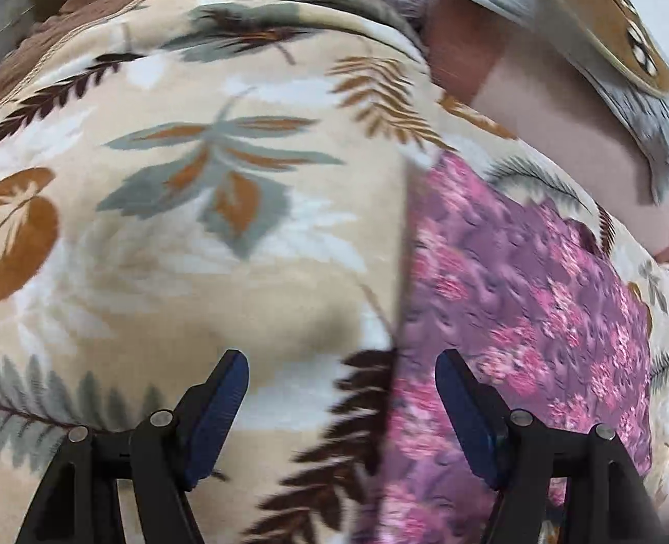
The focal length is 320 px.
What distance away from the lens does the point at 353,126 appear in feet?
0.805

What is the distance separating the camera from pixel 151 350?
0.137 meters

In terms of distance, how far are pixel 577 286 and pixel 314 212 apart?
0.260 metres

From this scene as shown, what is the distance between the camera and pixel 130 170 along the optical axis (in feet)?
0.558

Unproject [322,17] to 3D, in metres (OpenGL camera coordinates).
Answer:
(-0.016, 0.287, -0.271)

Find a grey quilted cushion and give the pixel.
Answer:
[537, 1]

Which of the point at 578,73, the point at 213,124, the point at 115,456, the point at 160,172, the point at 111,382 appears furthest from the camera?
the point at 578,73

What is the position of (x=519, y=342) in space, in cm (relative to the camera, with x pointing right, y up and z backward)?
(13.2, -5.1, -19.5)

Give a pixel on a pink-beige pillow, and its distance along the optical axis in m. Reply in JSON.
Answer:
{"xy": [578, 140], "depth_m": 0.360}

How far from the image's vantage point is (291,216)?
0.190m

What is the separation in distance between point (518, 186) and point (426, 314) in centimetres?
23.2

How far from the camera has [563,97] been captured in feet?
1.042

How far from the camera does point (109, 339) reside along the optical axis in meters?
0.132

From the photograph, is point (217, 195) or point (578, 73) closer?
point (217, 195)

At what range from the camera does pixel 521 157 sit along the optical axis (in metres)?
0.338

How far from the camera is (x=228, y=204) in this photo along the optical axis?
0.182m

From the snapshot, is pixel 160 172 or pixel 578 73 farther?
pixel 578 73

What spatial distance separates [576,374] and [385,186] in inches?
9.17

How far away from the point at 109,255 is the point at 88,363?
62mm
